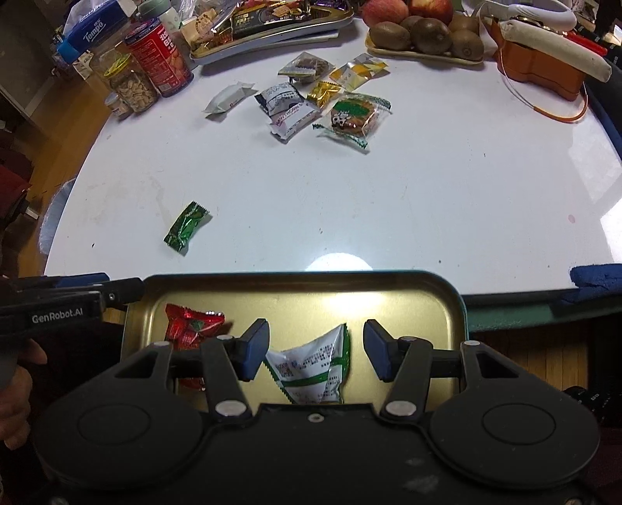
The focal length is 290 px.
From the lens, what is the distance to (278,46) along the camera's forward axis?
0.43 meters

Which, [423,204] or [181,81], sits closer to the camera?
[423,204]

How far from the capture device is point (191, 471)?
0.04m

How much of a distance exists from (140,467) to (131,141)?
0.55 m

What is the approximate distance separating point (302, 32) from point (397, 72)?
0.593ft

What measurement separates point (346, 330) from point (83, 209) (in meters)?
0.49

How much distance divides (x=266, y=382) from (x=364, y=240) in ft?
0.51

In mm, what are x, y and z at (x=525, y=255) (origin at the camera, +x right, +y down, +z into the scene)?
(199, 1, 226)

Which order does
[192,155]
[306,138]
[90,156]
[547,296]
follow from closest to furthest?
[547,296], [306,138], [192,155], [90,156]

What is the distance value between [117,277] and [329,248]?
0.28 metres

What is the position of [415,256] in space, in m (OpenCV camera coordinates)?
(0.087, 0.001, 0.250)

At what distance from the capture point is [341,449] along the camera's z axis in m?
0.04

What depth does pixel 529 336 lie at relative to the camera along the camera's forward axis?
44.1 centimetres

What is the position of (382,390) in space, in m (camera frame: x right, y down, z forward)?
(0.051, 0.108, 0.208)

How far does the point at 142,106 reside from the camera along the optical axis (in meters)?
0.44

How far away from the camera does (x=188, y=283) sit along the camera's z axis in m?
0.26

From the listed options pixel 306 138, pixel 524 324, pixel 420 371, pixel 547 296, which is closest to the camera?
pixel 420 371

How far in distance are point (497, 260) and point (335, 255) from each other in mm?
153

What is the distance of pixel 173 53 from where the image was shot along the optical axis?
1.249 feet

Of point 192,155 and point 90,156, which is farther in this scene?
point 90,156

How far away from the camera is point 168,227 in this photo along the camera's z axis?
0.32 meters

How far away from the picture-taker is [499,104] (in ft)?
0.97

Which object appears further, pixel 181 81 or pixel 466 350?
pixel 181 81
